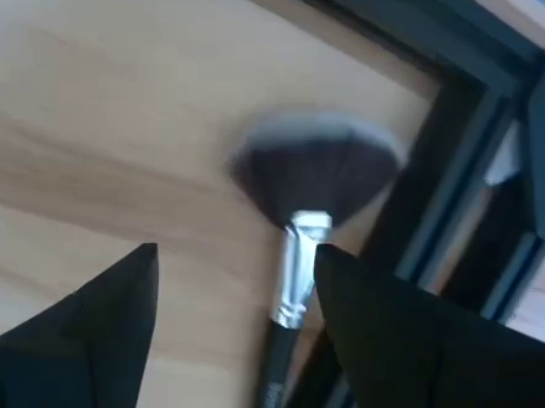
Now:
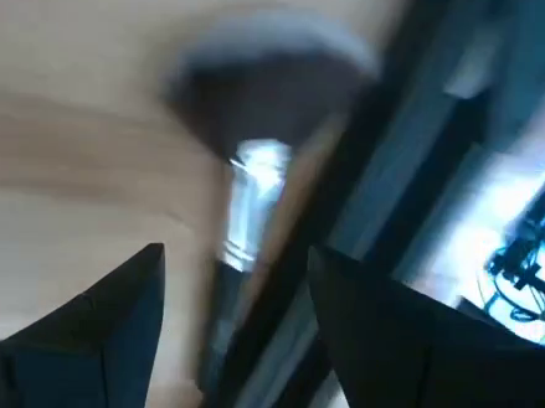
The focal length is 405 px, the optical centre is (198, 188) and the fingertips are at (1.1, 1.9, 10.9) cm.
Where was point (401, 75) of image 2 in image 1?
[438, 165]
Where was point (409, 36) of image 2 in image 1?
[437, 132]
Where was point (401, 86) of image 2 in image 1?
[440, 175]
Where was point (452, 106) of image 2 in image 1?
[492, 193]
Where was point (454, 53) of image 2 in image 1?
[485, 149]
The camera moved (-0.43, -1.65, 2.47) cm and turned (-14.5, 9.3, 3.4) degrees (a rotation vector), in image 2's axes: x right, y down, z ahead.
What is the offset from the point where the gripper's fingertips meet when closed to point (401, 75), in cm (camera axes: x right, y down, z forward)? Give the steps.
In image 1: (438, 165)
Lens distortion: small
With the camera's turn undone = (438, 165) rotated by (14.5, -9.3, -3.4) degrees = (361, 52)
Parallax in x = 361 - 401 = -40 px
Pixels from centre = 361 - 198 = 163 px
Depth = (focal length * move right - pixels from centre * move ahead) / parallax = (405 * (-0.43) - 163 * 2.47) / (-40) = (-174.15 - 402.61) / (-40) = -576.76 / (-40) = 14.4 cm
Right of the camera = (x - centre x) * depth / focal length = (401 - 198) * 14.4 / 405 = 7.2 cm
Down from the camera = (y - centre y) * depth / focal length = (75 - 188) * 14.4 / 405 = -4.0 cm
Offset = (right, down, depth) - fingertips = (7.2, -4.0, 14.4) - (1.1, 1.9, 10.9) = (6.1, -5.9, 3.5) cm
Between the fingers? no
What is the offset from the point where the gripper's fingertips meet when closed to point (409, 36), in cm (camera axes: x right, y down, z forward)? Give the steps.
In image 1: (437, 132)
Lens distortion: small
With the camera's turn undone = (437, 132) rotated by (14.5, -9.3, -3.4) degrees = (362, 18)
Parallax in x = 362 - 409 = -47 px
Pixels from centre = 362 - 198 = 164 px
Depth = (focal length * move right - pixels from centre * move ahead) / parallax = (405 * (-0.43) - 164 * 2.47) / (-47) = (-174.15 - 405.08) / (-47) = -579.23 / (-47) = 12.3 cm
Right of the camera = (x - centre x) * depth / focal length = (409 - 198) * 12.3 / 405 = 6.4 cm
Down from the camera = (y - centre y) * depth / focal length = (36 - 188) * 12.3 / 405 = -4.6 cm
Offset = (right, down, depth) - fingertips = (6.4, -4.6, 12.3) - (1.1, 1.9, 10.9) = (5.3, -6.5, 1.4) cm
Between the fingers? no
